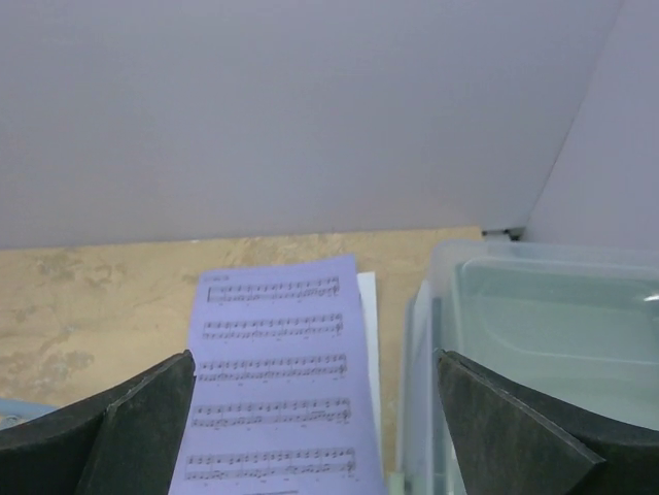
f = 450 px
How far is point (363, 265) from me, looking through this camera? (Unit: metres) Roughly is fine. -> Approx. 0.60 metres.
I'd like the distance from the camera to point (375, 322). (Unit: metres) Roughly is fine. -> Approx. 0.54 metres.
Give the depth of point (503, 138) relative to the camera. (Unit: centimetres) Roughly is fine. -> Approx. 54 centimetres.
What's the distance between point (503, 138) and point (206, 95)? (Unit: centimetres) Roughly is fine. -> Approx. 35 centimetres.
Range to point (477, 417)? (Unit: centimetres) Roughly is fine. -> Approx. 11 centimetres.
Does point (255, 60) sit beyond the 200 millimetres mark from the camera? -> Yes.
